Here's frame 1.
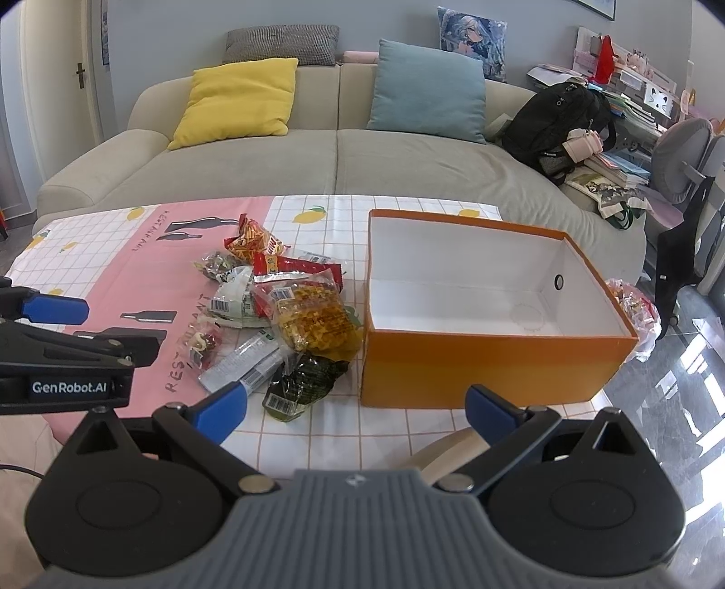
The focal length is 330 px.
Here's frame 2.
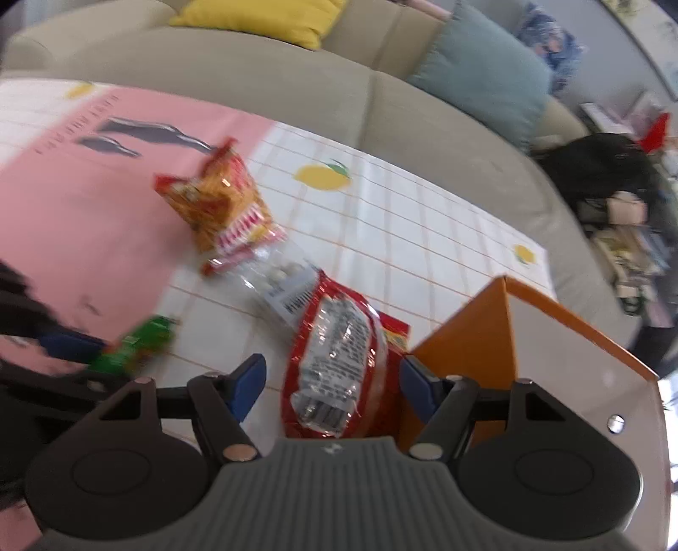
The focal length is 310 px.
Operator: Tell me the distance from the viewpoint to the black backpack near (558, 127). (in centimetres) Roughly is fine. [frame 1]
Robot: It's 89 cm away.
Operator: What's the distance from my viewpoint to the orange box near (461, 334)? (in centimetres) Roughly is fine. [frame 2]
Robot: I'd say 17 cm.
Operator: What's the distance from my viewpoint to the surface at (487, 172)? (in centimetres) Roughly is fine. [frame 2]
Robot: Roughly 57 cm from the viewpoint.
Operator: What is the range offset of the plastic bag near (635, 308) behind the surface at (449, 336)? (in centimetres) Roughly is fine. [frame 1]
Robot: Roughly 46 cm.
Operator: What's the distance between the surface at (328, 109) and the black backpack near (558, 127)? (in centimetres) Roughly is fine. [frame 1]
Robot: Estimated: 89 cm.
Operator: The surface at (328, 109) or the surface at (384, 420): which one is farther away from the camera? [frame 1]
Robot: The surface at (328, 109), by depth.
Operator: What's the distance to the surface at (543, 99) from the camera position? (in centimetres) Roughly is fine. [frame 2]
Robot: Close to 78 cm.
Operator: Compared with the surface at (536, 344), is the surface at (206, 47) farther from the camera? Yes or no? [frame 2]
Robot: yes
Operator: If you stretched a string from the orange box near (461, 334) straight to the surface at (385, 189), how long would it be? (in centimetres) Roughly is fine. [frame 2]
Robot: I get 26 cm.
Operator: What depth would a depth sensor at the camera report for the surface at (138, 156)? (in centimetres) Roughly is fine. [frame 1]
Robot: Roughly 101 cm.
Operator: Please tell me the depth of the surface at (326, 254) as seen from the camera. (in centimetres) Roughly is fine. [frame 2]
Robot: 28 cm.
